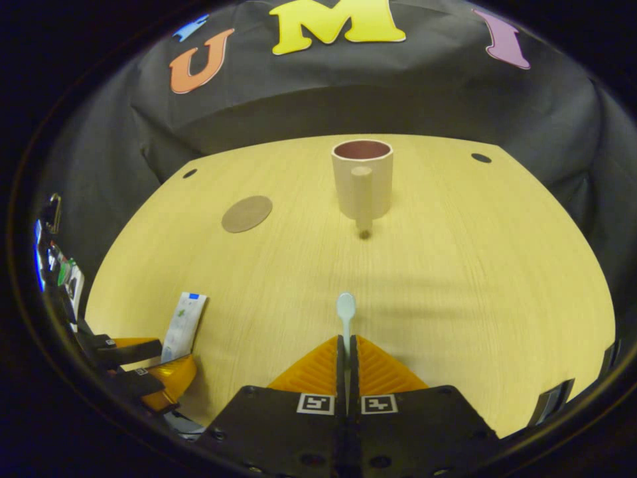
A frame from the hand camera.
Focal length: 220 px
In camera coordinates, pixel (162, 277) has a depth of 28.7 centimeters.
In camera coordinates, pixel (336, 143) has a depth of 51.6 centimeters.
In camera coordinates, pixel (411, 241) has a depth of 25.0 centimeters.
